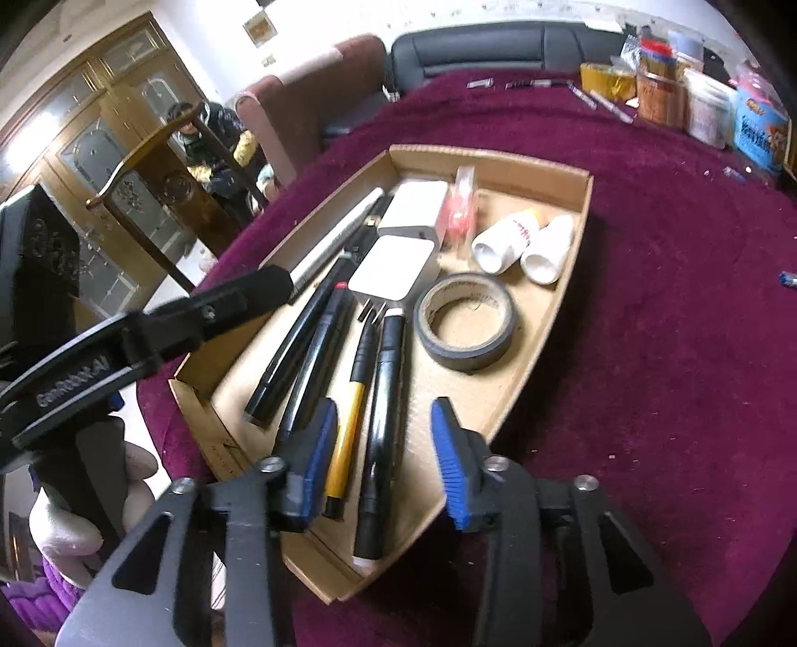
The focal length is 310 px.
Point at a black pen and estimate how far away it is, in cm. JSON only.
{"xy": [386, 405], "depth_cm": 15.1}
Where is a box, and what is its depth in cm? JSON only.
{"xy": [214, 382], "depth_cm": 22.1}
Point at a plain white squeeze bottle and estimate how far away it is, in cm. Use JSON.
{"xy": [499, 246], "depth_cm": 16.4}
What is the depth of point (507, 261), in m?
0.166
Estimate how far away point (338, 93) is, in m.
1.148
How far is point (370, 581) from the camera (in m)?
0.090
